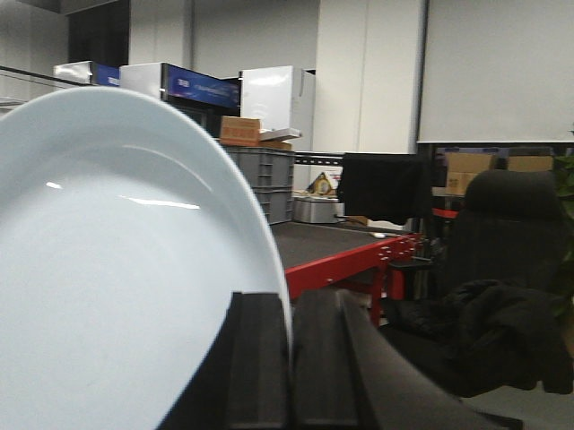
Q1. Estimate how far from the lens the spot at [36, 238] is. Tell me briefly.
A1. 161 mm from the camera.

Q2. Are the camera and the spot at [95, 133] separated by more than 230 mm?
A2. no

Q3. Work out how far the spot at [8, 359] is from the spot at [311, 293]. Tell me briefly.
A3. Approximately 117 mm.

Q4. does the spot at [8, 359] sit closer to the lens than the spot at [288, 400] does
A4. no

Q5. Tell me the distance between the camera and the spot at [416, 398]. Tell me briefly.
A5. Around 70 mm.

